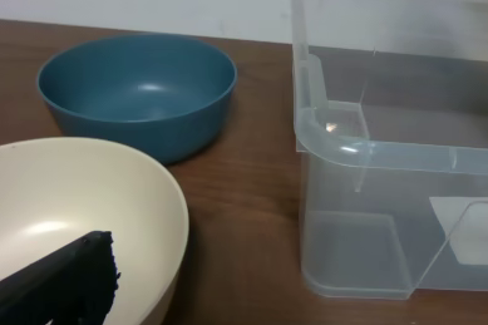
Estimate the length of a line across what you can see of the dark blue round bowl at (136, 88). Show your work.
Physical size ≈ 16.3 cm
Opposite edges: (47, 62), (226, 114)
Size in pixels = √((226 − 47)² + (114 − 62)²) = 186 px
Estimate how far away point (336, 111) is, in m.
0.449
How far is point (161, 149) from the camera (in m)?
0.329
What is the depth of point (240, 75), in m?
0.503
